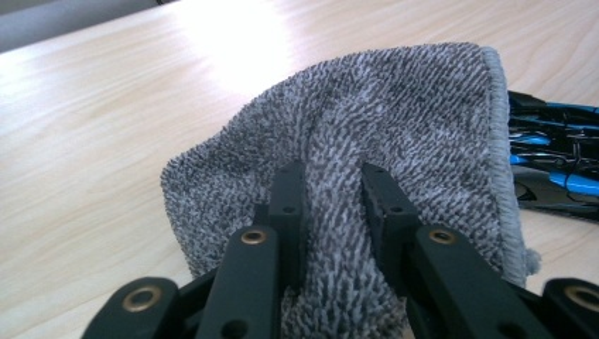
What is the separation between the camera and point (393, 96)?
104mm

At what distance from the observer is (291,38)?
254 millimetres

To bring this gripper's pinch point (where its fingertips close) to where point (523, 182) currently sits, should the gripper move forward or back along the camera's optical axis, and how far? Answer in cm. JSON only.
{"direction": "forward", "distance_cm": 3.7}

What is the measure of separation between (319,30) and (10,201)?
0.799ft

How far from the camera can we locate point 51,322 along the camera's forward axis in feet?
0.457

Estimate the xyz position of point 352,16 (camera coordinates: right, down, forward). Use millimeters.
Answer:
(47, -136, 271)

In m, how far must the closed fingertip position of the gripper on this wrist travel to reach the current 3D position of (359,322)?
0.050

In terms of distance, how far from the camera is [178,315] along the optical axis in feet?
0.196

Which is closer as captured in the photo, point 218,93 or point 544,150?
point 544,150

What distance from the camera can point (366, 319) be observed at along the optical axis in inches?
2.85

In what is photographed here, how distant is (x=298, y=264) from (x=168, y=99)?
183 mm

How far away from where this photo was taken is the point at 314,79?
0.367ft

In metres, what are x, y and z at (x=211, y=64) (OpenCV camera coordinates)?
(-0.069, -0.082, 0.236)

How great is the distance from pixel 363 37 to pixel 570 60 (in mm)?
159

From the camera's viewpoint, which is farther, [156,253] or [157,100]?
[157,100]

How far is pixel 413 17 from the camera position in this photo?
26.9cm

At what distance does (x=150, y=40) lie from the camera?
254 millimetres

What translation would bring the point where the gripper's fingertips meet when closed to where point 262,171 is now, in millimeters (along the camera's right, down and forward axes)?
(-24, -7, 4)

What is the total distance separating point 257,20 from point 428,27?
0.485 ft

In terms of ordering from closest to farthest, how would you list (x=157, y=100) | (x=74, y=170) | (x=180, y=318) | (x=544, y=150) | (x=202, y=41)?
(x=180, y=318) → (x=544, y=150) → (x=74, y=170) → (x=157, y=100) → (x=202, y=41)

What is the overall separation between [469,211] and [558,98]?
0.195 metres

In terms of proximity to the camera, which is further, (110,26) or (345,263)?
(110,26)

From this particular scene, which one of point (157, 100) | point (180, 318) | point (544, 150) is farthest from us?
point (157, 100)

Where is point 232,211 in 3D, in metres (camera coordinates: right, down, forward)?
(-0.024, 0.015, 0.111)

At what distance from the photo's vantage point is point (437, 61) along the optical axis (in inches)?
3.93

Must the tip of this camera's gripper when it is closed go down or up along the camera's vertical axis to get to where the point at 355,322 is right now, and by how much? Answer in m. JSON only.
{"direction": "down", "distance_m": 0.029}

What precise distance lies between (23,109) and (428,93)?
0.859ft
